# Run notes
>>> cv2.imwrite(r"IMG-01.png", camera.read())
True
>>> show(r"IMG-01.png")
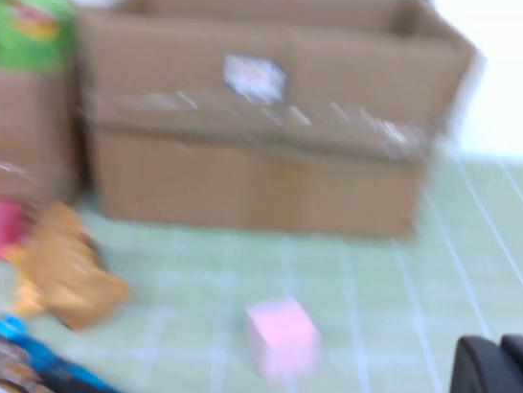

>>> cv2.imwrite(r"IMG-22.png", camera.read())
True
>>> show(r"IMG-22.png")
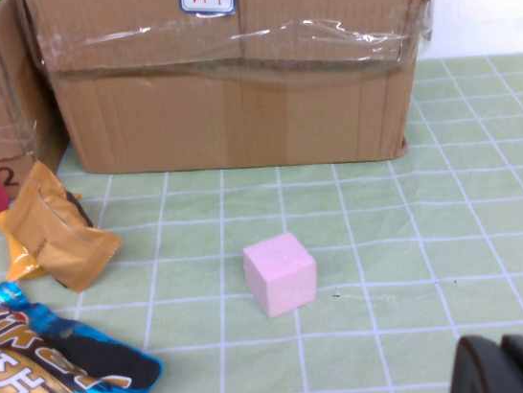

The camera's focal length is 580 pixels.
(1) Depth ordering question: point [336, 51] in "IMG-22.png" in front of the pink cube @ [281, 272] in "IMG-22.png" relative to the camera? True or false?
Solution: False
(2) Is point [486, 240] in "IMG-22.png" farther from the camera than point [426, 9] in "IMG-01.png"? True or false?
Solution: False
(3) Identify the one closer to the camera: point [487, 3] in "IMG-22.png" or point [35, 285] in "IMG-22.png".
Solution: Point [35, 285] in "IMG-22.png"
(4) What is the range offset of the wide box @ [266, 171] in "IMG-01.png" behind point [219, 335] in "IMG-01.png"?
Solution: Around 3 in
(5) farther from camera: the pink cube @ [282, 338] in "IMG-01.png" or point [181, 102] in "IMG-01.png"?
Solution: Point [181, 102] in "IMG-01.png"
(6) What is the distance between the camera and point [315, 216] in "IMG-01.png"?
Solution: Around 20 in
